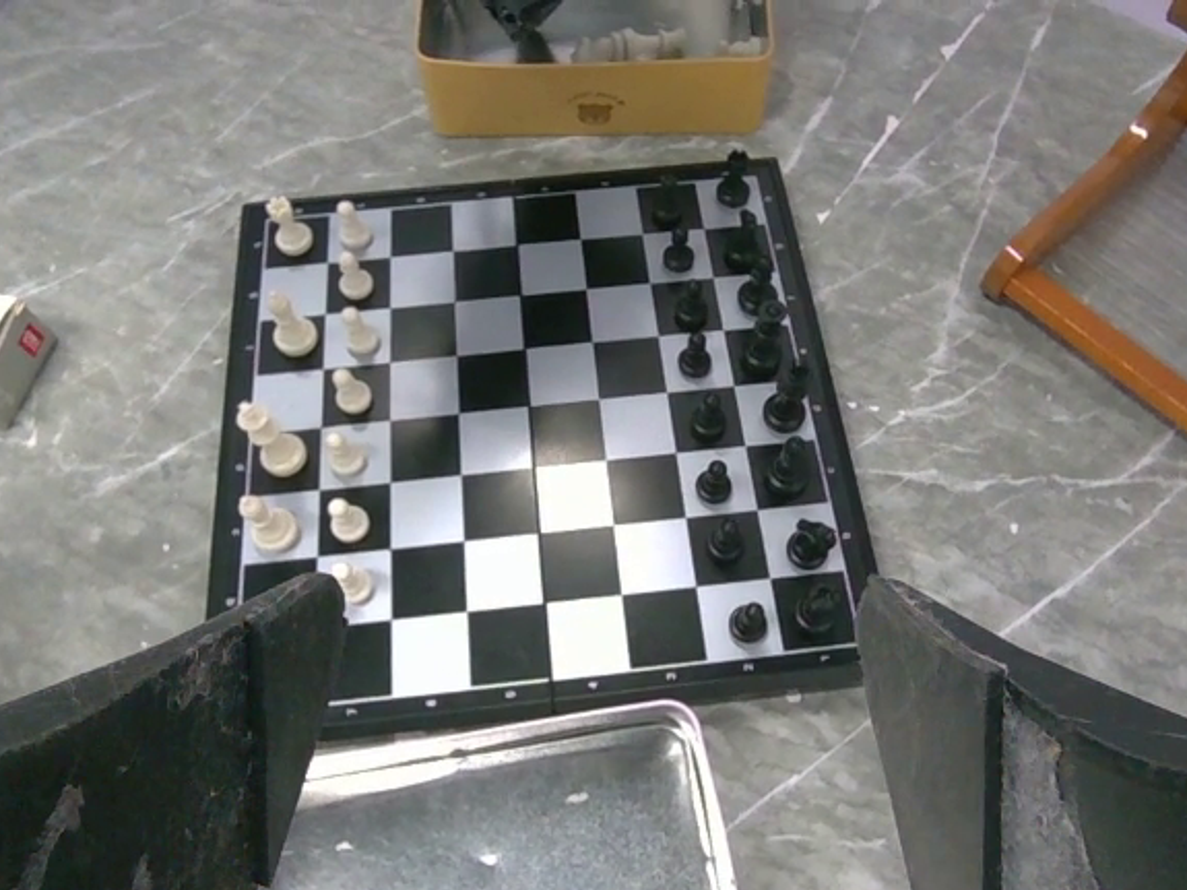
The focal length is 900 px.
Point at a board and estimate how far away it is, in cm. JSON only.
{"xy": [558, 597], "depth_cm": 37.5}
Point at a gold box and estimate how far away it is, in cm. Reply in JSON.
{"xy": [696, 93], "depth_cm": 47.8}
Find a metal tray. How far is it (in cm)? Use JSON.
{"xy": [508, 855], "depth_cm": 34.6}
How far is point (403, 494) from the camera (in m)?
0.395
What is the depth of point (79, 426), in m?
0.428
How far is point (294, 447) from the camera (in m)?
0.395
